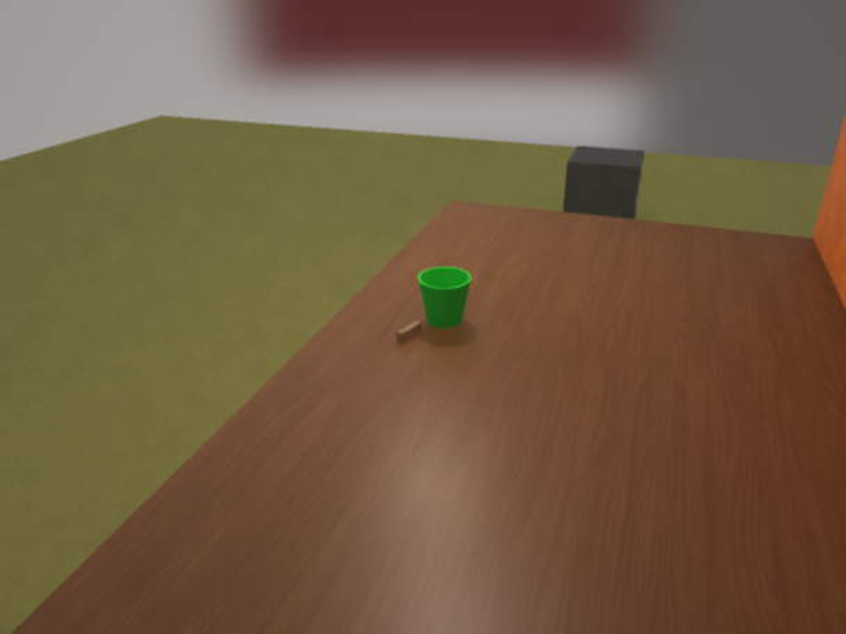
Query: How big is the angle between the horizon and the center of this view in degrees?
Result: 28 degrees.
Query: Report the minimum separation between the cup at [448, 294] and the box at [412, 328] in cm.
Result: 2.2 cm.
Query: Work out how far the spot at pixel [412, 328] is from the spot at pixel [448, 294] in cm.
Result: 8.2 cm.
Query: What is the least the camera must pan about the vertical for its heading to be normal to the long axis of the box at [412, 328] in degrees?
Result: 49 degrees.
